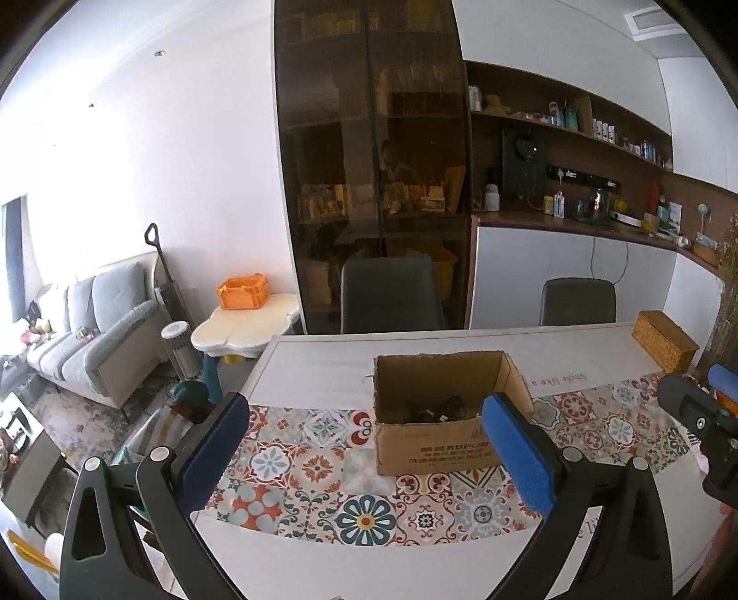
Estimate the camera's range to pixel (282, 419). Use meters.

0.550m

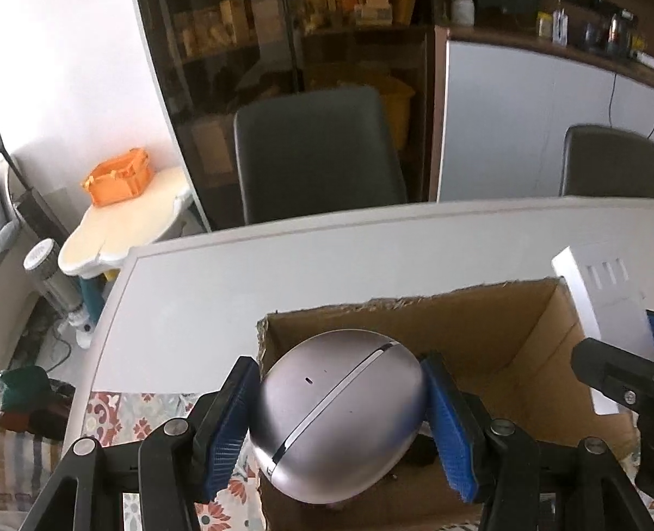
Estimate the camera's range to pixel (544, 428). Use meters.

0.239m

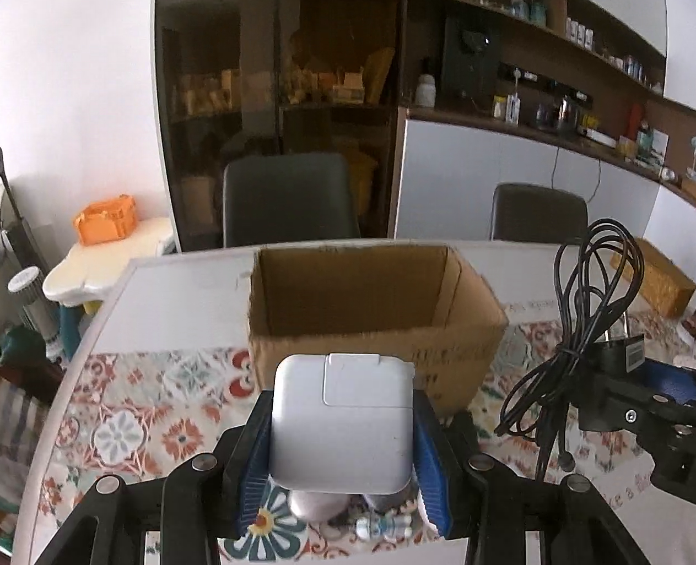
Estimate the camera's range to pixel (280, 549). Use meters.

0.234m

